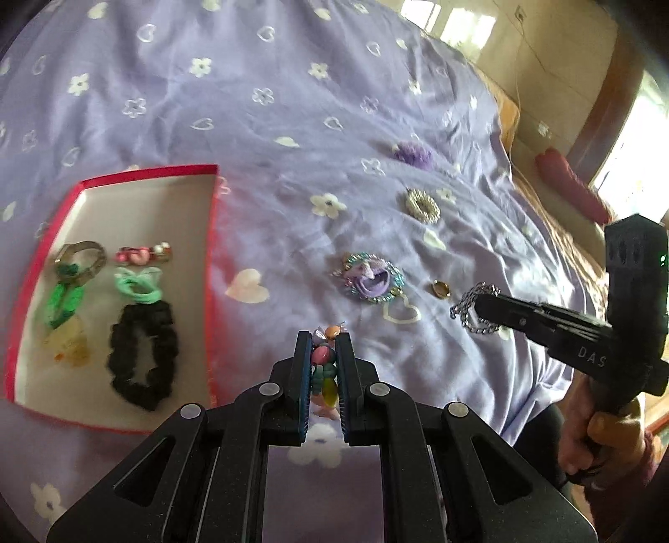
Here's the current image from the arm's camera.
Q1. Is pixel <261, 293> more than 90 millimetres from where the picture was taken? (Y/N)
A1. Y

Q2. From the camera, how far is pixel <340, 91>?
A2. 458 millimetres

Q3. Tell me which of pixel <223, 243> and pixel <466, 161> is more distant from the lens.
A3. Pixel <466, 161>

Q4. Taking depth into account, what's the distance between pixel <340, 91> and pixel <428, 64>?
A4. 302 millimetres

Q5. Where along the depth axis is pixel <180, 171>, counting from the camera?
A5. 266 millimetres

